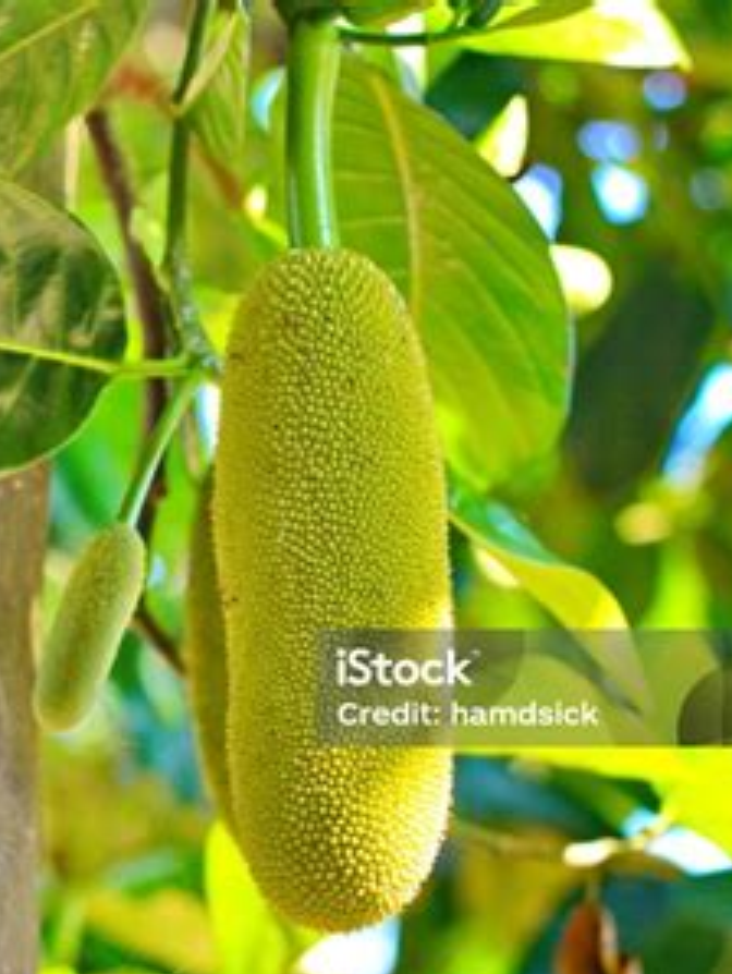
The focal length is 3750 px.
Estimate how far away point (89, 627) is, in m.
0.81
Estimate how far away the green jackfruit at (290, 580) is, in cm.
77.9
